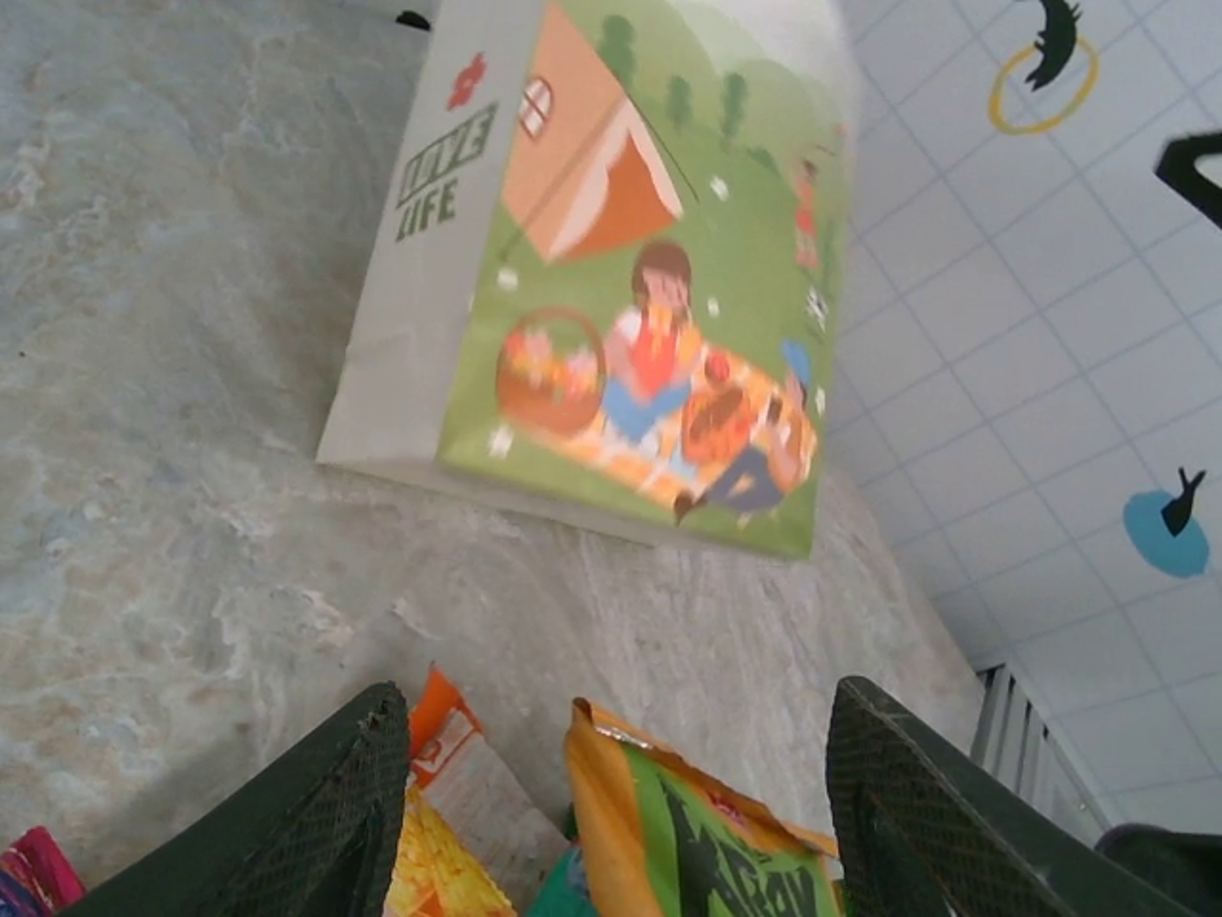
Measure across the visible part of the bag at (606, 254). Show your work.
True span: about 22.1 cm
Endpoints: (378, 228), (840, 282)
Span in pixels = sqrt((840 - 378)^2 + (282 - 228)^2) = 465 px
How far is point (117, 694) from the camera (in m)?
0.231
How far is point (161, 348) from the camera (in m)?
0.296
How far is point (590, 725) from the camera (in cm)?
24.4
